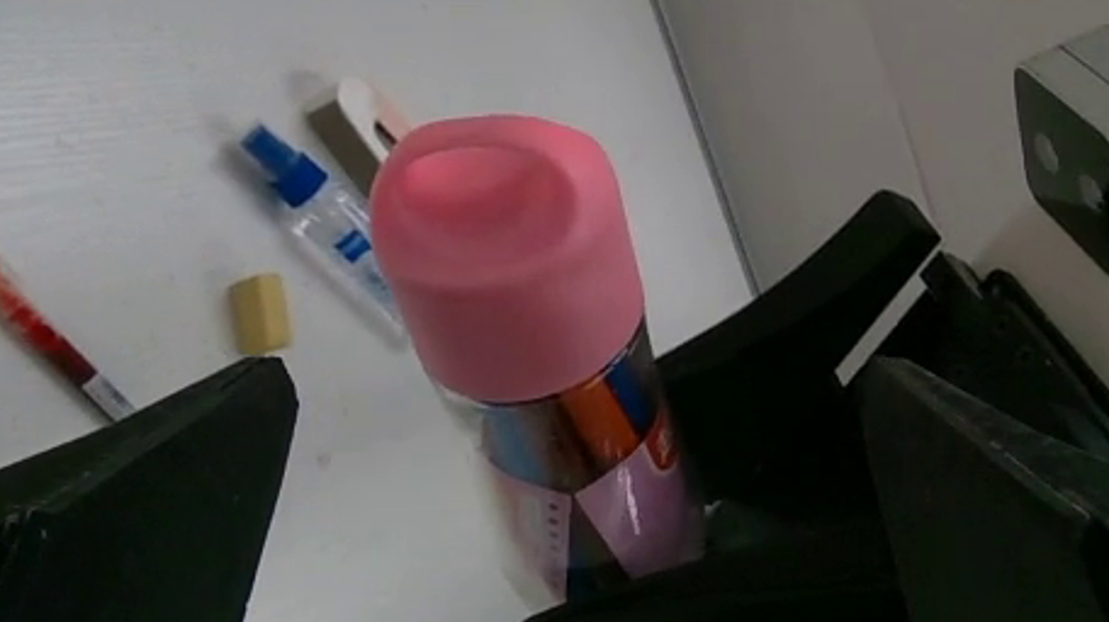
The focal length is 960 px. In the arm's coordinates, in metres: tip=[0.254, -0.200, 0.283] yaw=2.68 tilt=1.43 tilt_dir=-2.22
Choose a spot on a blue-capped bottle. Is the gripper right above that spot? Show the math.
Blue-capped bottle: pixel (327, 215)
Where the gripper would land: (550, 381)
Error right in the picture ≈ 0.117 m, after correcting for the viewing angle (in raw pixels, the point is left of the landing spot)
Error up in the picture ≈ 0.164 m
Picture right, in the arm's axes = (cos(yaw), sin(yaw)) = (cos(2.68), sin(2.68)) = (-0.895, 0.445)
Picture up, in the arm's axes = (-sin(yaw), cos(yaw)) = (-0.445, -0.895)
Move = error right · picture right + error up · picture up = 0.117 · (-0.895, 0.445) + 0.164 · (-0.445, -0.895) = (-0.178, -0.095) m
Goal = tip + move = (0.254, -0.200) + (-0.178, -0.095) = (0.076, -0.295) m
Distance to move = √((-0.178)² + (-0.095)²) = 0.202 m
Lined up (within 0.02 m)? 0.202 ≥ 0.02, so no
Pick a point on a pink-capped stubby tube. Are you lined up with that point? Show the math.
Pink-capped stubby tube: pixel (499, 219)
Where the gripper would land: (550, 381)
Error right in the picture ≈ -0.015 m
Error up in the picture ≈ 0.023 m
Picture right, in the arm's axes = (cos(yaw), sin(yaw)) = (cos(2.68), sin(2.68)) = (-0.895, 0.445)
Picture up, in the arm's axes = (-sin(yaw), cos(yaw)) = (-0.445, -0.895)
Move = error right · picture right + error up · picture up = -0.015 · (-0.895, 0.445) + 0.023 · (-0.445, -0.895) = (0.003, -0.027) m
Goal = tip + move = (0.254, -0.200) + (0.003, -0.027) = (0.257, -0.227) m
Distance to move = √(0.003² + (-0.027)²) = 0.027 m
Lined up (within 0.02 m)? 0.027 ≥ 0.02, so no
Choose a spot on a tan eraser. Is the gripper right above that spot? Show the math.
Tan eraser: pixel (261, 324)
Where the gripper would land: (550, 381)
Error right in the picture ≈ 0.097 m, after correcting for the viewing angle (in raw pixels, the point is left of the landing spot)
Error up in the picture ≈ 0.105 m
Picture right, in the arm's axes = (cos(yaw), sin(yaw)) = (cos(2.68), sin(2.68)) = (-0.895, 0.445)
Picture up, in the arm's axes = (-sin(yaw), cos(yaw)) = (-0.445, -0.895)
Move = error right · picture right + error up · picture up = 0.097 · (-0.895, 0.445) + 0.105 · (-0.445, -0.895) = (-0.134, -0.051) m
Goal = tip + move = (0.254, -0.200) + (-0.134, -0.051) = (0.120, -0.251) m
Distance to move = √((-0.134)² + (-0.051)²) = 0.143 m
Lined up (within 0.02 m)? 0.143 ≥ 0.02, so no
